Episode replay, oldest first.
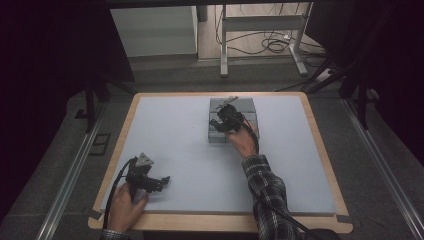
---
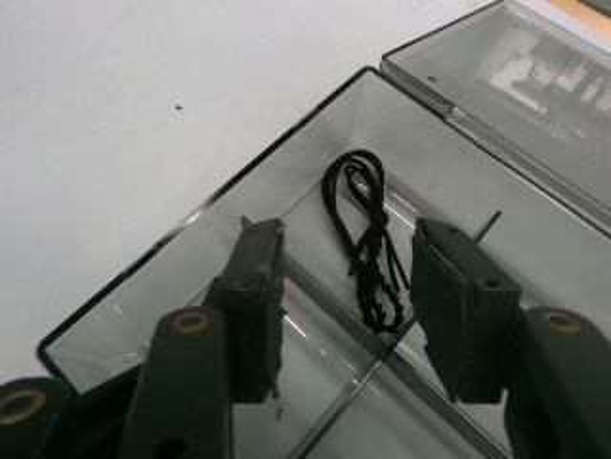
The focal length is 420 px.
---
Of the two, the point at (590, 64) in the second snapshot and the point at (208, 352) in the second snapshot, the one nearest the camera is the point at (208, 352) in the second snapshot.
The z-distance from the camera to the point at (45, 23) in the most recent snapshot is 19.9 cm.
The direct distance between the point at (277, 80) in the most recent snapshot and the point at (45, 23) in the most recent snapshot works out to 11.7 cm.
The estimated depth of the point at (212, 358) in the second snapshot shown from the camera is 6.2 cm.
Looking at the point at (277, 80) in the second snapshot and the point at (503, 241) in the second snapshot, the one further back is the point at (277, 80) in the second snapshot.
